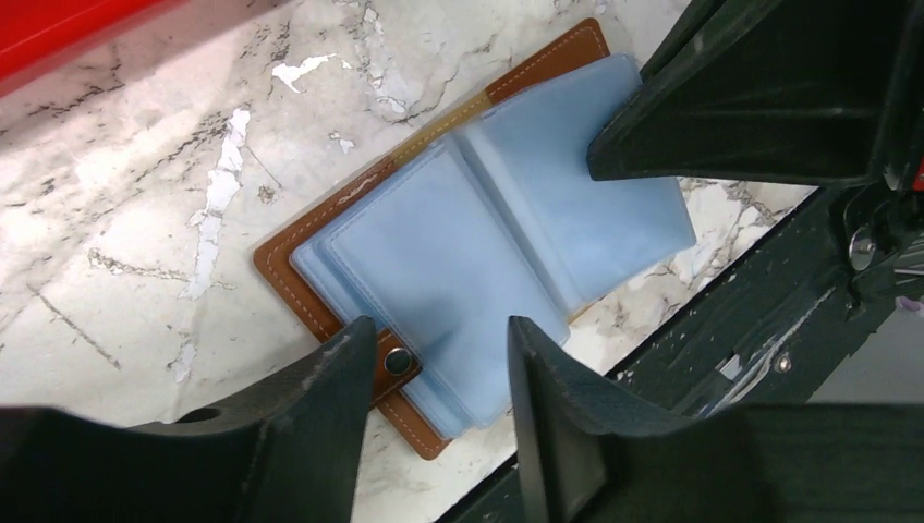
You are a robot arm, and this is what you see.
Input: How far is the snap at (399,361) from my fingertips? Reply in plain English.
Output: About 2.4 cm.
